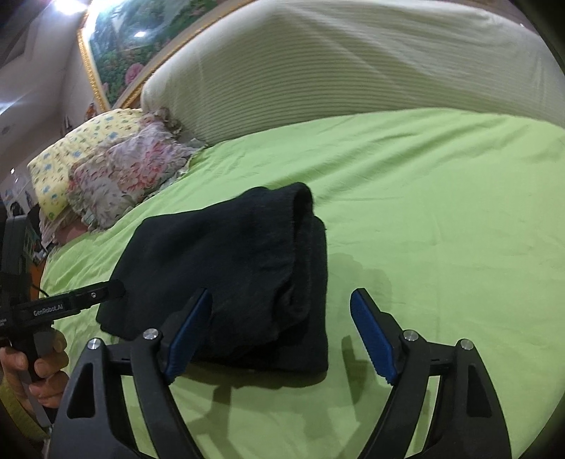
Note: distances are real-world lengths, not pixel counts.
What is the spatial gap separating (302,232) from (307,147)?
0.277 m

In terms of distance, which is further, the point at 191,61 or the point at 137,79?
the point at 137,79

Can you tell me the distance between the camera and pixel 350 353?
0.134 m

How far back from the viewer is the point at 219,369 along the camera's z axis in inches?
6.10

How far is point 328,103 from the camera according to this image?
1.326ft

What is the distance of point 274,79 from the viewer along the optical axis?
15.63 inches

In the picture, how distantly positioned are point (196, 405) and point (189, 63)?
27.56 inches

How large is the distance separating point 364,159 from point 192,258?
0.266m

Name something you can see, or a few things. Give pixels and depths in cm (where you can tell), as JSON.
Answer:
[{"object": "sheet", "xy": [441, 212], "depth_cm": 18.5}, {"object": "yellow pillow", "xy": [71, 155]}, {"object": "gold-framed painting", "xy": [134, 39]}]

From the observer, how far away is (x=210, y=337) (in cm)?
11.9

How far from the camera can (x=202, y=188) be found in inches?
16.82

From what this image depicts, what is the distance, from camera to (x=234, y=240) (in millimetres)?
152

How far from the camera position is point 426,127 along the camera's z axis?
293 mm

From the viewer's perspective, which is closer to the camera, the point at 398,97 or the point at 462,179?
the point at 462,179

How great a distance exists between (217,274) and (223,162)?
0.386 meters

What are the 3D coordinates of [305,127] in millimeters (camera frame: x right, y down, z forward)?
(47, -230, 427)

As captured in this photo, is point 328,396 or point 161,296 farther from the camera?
point 161,296

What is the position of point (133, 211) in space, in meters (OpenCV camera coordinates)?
(-0.413, -0.064, 0.495)
